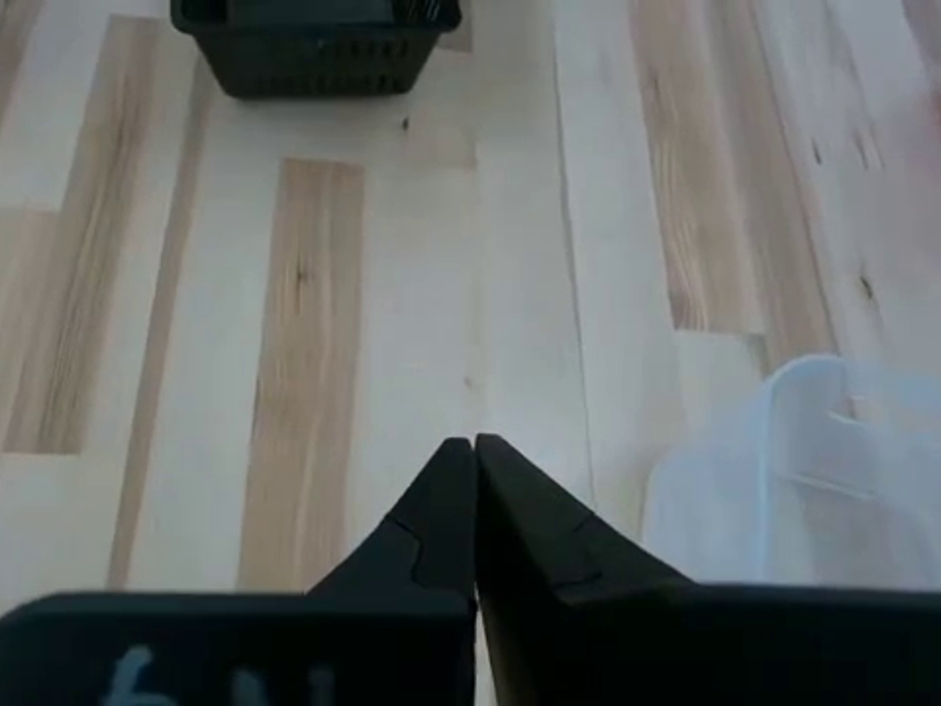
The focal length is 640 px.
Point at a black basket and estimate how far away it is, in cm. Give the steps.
Pixel: (277, 55)
Endpoints: (200, 49), (432, 49)
Span in pixels = 432 − 200 = 232 px
Physical span ≈ 9.6 cm
Distance from the camera = focal length × physical span ÷ span in pixels = 640 × 9.6 ÷ 232 = 26.5 cm
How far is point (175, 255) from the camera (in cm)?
26.8
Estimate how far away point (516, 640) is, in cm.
7.5
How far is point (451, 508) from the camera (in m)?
0.08
